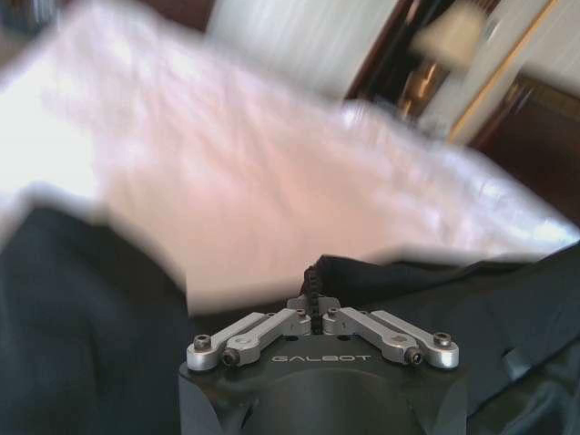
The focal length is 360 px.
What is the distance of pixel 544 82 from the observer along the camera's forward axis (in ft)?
6.33

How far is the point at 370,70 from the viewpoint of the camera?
358.8 centimetres

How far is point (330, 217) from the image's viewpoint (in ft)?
2.62

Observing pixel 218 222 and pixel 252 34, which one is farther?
pixel 252 34

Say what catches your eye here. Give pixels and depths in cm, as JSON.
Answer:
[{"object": "clothes", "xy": [81, 317], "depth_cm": 28.4}]

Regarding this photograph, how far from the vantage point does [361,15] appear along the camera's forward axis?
3.36 meters

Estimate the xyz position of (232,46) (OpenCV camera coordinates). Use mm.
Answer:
(-517, -1544, 3243)

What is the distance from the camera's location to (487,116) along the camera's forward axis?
7.404 feet

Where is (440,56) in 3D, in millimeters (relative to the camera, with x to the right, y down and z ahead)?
(966, -1031, 2302)

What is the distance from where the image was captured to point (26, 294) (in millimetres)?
279

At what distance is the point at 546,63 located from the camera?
6.592ft

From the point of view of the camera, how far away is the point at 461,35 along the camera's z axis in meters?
2.24

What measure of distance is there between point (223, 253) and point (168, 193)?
0.14m

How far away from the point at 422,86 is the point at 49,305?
2.64 metres

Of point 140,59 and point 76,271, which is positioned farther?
point 140,59

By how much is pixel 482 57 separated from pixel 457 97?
0.913ft

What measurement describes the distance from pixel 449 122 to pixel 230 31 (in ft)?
6.62

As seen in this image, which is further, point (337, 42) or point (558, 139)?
point (337, 42)
